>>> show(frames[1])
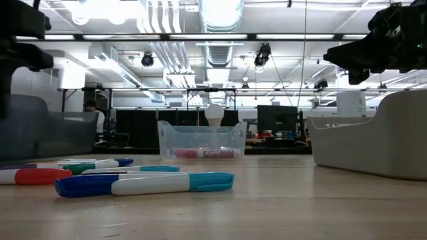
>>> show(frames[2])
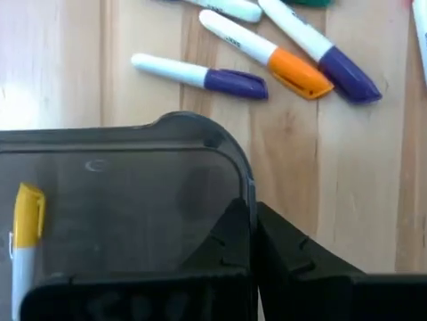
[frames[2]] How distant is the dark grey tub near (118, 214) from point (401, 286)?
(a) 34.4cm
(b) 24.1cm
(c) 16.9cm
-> c
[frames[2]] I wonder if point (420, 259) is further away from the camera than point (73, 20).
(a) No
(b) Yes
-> a
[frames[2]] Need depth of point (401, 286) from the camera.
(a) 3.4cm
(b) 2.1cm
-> a
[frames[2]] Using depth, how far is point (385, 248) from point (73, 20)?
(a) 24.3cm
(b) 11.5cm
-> a
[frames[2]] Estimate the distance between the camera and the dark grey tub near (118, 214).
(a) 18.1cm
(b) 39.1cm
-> a
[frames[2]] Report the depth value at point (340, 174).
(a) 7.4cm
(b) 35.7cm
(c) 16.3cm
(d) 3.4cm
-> c
